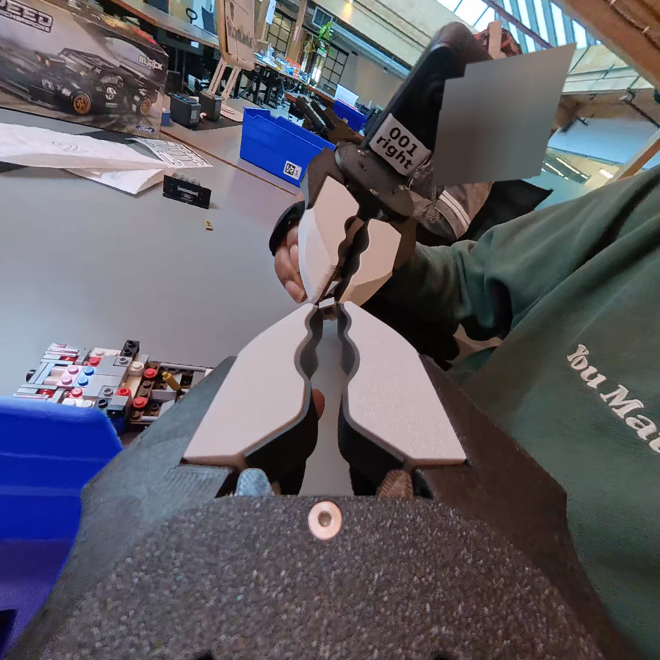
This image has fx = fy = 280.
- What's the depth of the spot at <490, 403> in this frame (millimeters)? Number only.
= 280
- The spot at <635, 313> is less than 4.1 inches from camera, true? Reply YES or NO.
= NO
